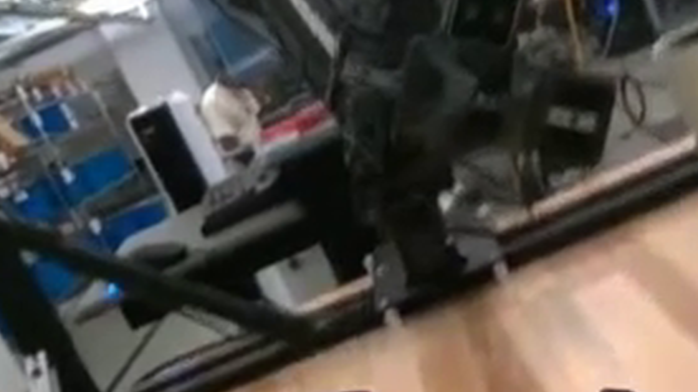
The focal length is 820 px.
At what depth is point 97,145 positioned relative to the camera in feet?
15.53

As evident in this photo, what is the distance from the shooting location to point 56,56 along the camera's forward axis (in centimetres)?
466.6

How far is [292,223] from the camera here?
130.7 centimetres

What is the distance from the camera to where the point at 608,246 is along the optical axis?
68.4 centimetres

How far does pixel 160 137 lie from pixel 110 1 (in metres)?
2.85

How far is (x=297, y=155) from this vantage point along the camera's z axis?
126.0 cm

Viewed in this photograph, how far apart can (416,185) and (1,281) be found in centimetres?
38.6

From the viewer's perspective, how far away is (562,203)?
2.574ft

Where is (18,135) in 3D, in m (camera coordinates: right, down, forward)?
(-1.777, -0.314, 4.616)

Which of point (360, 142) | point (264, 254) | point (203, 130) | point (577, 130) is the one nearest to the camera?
point (577, 130)

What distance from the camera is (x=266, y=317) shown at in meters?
0.77

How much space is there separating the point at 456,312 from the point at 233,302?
0.704ft

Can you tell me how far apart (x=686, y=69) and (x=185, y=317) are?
1.716 ft

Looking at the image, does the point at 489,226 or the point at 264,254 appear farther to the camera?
the point at 264,254

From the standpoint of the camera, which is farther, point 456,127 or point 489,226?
point 489,226

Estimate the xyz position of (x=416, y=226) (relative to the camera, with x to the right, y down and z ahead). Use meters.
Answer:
(0.063, 0.029, 0.752)

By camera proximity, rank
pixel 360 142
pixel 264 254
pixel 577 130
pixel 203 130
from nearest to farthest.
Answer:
pixel 577 130 → pixel 360 142 → pixel 264 254 → pixel 203 130

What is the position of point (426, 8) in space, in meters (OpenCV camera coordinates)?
(0.057, -0.135, 0.612)

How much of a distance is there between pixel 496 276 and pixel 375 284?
4.63 inches

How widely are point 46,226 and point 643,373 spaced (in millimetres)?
554

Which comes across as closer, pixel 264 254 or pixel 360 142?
pixel 360 142

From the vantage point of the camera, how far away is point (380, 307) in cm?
74.8

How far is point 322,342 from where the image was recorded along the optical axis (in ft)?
2.55
